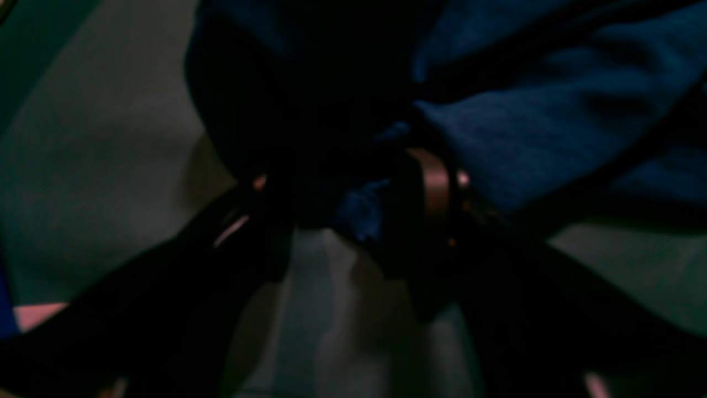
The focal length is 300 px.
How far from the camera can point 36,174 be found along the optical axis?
0.146 meters

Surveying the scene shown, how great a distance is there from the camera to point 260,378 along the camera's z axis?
121mm

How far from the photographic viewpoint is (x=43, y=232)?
14.1cm

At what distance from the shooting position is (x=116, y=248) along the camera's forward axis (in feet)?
0.446

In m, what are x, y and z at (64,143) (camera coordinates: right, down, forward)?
(-0.146, -0.029, 0.147)

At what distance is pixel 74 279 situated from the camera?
0.137 m

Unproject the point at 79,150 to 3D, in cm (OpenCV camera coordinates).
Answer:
(-13.7, -2.5, 14.5)

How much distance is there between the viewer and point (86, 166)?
14.4 centimetres

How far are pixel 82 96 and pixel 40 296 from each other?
98mm

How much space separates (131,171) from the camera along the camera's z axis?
13.9cm

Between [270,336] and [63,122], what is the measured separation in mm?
149

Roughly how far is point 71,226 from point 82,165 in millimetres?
30

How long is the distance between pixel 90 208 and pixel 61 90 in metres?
0.065

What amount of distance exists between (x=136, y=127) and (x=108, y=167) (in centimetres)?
2.3

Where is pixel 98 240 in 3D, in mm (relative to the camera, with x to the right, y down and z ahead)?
(-121, 18, 138)

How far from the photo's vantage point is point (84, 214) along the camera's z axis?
140mm

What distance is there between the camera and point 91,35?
0.490 feet
